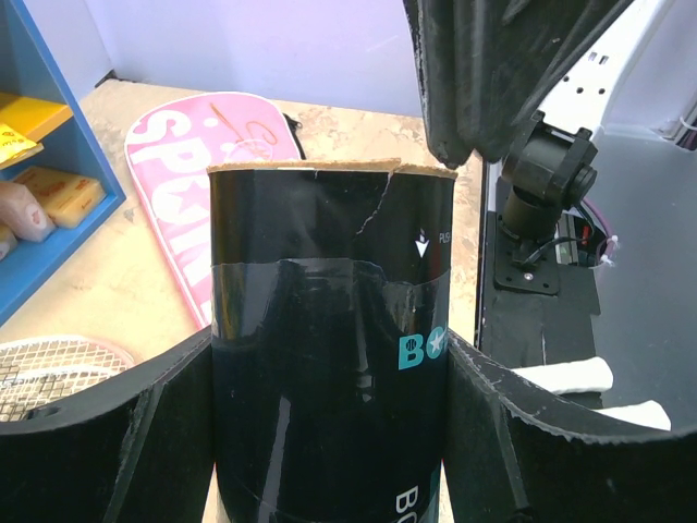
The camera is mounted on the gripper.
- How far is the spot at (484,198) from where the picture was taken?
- about 0.581 m
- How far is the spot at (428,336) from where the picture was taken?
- about 0.107 m
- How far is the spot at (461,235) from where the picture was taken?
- about 0.535 m
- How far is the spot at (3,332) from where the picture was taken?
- about 0.436 m
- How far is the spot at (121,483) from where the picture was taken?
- about 0.072 m
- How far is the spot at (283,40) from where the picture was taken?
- about 0.709 m
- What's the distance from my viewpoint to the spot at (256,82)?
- about 0.776 m
